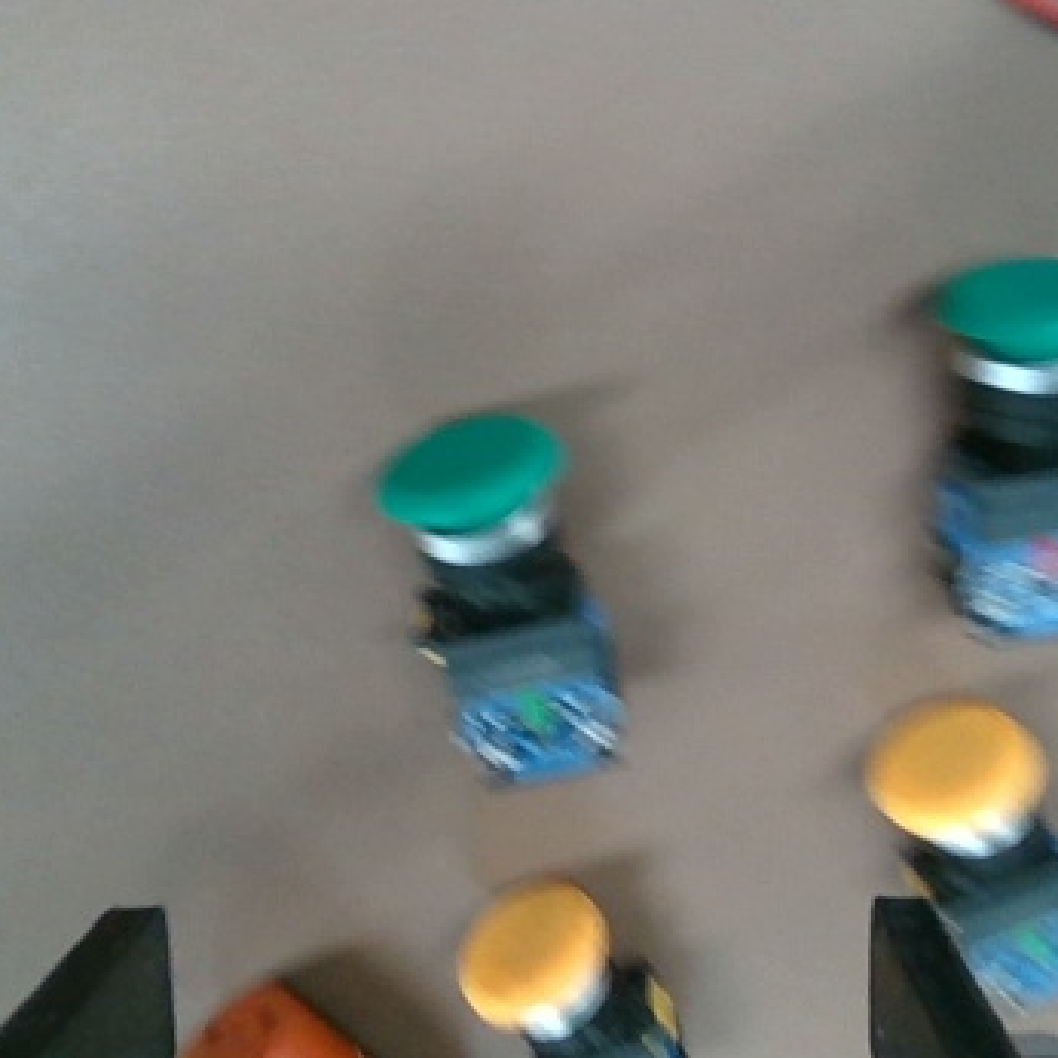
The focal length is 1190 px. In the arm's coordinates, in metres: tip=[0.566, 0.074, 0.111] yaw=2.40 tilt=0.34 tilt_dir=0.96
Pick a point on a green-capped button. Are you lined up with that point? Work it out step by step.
Green-capped button: pixel (466, 475)
Where the gripper would land: (531, 591)
Error right in the picture ≈ -0.012 m
Error up in the picture ≈ 0.026 m
Picture right, in the arm's axes = (cos(yaw), sin(yaw)) = (cos(2.40), sin(2.40)) = (-0.737, 0.675)
Picture up, in the arm's axes = (-sin(yaw), cos(yaw)) = (-0.675, -0.737)
Move = error right * picture right + error up * picture up = -0.012 * (-0.737, 0.675) + 0.026 * (-0.675, -0.737) = (-0.009, -0.027) m
New position = tip + move = (0.566, 0.074) + (-0.009, -0.027) = (0.557, 0.047) m
Length of the move = sqrt((-0.009)^2 + (-0.027)^2) = 0.028 m
Lined up (within 0.02 m)? 0.028 >= 0.02, so no
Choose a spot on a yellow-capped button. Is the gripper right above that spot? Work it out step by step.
Yellow-capped button: pixel (536, 949)
Where the gripper would land: (531, 591)
Error right in the picture ≈ -0.002 m
Error up in the picture ≈ -0.104 m
Picture right, in the arm's axes = (cos(yaw), sin(yaw)) = (cos(2.40), sin(2.40)) = (-0.737, 0.675)
Picture up, in the arm's axes = (-sin(yaw), cos(yaw)) = (-0.675, -0.737)
Move = error right * picture right + error up * picture up = -0.002 * (-0.737, 0.675) + (-0.104) * (-0.675, -0.737) = (0.072, 0.075) m
New position = tip + move = (0.566, 0.074) + (0.072, 0.075) = (0.638, 0.149) m
Length of the move = sqrt(0.072^2 + 0.075^2) = 0.104 m
Lined up (within 0.02 m)? 0.104 >= 0.02, so no
